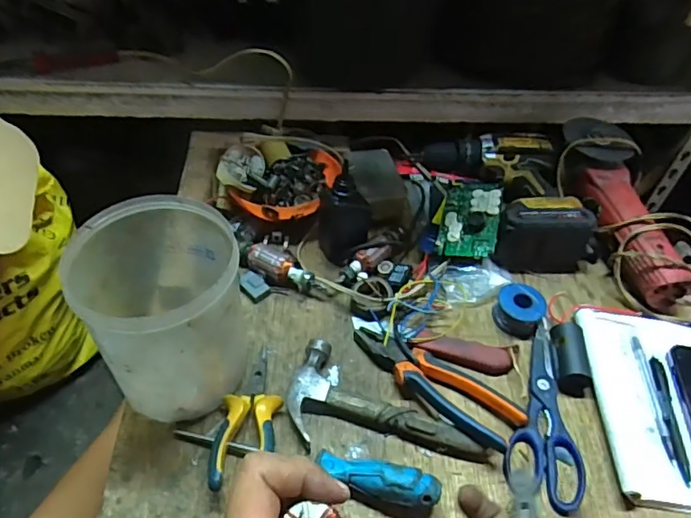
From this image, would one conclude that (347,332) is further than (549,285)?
No

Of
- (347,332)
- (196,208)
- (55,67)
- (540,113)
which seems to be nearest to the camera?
(196,208)

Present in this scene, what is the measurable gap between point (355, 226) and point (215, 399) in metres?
0.258

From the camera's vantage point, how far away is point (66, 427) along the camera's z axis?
0.861 meters

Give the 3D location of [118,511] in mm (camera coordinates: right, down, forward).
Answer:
(-199, 221, 473)

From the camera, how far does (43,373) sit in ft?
2.720

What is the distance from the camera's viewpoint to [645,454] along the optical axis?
0.515 meters

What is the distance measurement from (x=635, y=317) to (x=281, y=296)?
0.410m

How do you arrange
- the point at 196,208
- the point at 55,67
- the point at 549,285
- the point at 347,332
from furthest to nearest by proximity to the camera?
1. the point at 55,67
2. the point at 549,285
3. the point at 347,332
4. the point at 196,208

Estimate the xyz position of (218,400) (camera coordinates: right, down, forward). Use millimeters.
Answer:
(-125, 139, 534)

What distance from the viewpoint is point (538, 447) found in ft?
1.703

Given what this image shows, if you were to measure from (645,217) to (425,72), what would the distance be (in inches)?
14.19

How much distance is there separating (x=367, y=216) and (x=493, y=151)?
232mm

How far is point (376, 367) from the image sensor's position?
580 millimetres

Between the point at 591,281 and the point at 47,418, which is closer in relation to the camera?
the point at 591,281

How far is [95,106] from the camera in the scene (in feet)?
2.523

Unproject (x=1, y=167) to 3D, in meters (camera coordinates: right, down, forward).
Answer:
(-0.392, -0.104, 0.616)

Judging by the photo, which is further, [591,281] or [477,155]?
[477,155]

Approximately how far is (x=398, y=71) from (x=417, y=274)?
1.021 feet

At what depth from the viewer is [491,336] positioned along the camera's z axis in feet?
2.009

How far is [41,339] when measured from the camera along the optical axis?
31.36 inches

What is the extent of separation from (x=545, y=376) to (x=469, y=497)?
285 mm

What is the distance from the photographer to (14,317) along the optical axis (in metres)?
0.749
